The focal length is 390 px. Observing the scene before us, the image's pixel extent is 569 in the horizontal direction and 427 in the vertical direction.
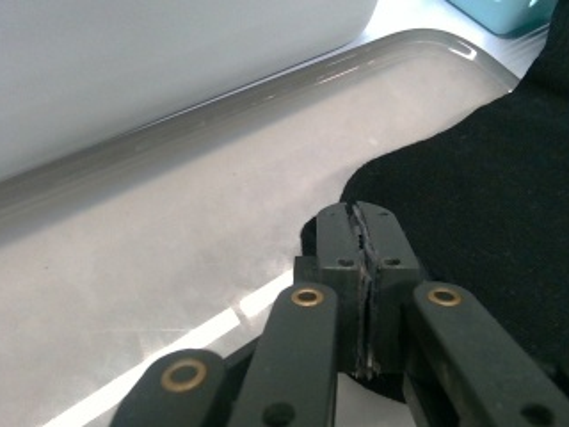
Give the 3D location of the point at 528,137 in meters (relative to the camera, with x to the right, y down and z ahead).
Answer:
(0.110, -0.034, 0.165)

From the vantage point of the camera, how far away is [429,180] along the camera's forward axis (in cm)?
14.7

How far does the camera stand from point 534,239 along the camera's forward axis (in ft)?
0.439

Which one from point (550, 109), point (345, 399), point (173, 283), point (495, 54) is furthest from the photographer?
point (495, 54)

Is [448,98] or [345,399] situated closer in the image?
[345,399]

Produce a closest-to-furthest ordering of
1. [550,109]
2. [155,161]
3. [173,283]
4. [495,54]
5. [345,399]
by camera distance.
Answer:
[345,399] < [173,283] < [155,161] < [550,109] < [495,54]

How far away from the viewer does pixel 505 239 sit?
133mm

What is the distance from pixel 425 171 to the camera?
0.149 m

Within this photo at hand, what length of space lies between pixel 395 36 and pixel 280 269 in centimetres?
14.1

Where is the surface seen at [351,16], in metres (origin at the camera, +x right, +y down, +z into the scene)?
(0.031, -0.091, 0.176)

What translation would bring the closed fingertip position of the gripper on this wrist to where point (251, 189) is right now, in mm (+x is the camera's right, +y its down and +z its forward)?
(-31, -16, 36)

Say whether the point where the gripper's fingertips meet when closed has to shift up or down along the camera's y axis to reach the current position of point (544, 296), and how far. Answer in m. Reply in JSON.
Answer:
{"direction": "down", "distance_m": 0.021}

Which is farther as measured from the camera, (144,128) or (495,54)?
(495,54)

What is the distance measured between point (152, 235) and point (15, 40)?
66 mm

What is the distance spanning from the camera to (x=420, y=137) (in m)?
0.167

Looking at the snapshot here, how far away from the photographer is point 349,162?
6.18 inches

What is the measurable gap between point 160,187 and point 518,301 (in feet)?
0.424

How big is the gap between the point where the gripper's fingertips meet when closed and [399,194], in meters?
0.041

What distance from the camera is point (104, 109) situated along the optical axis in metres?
0.138

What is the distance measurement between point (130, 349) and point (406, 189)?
0.107 m

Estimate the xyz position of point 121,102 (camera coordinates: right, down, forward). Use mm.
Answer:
(-57, -39, 140)

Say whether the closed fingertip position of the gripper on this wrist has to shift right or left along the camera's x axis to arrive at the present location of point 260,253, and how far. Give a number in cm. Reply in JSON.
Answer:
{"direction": "left", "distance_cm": 2.6}

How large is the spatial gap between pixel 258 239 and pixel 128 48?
0.074 meters

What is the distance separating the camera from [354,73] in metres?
0.185

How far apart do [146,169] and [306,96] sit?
76mm

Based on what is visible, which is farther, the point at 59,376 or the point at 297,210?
the point at 297,210

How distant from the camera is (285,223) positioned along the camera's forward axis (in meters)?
0.141
